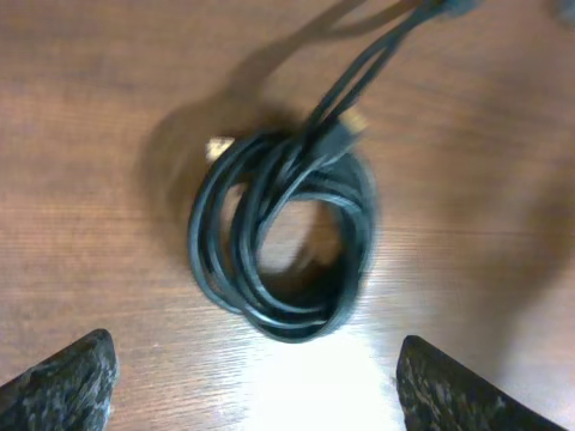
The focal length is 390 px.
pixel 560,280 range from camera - 34.3 centimetres
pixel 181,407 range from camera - 21.0 centimetres
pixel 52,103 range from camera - 16.9 centimetres
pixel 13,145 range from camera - 16.4 centimetres
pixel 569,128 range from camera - 32.6 centimetres
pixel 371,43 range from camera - 23.8 centimetres
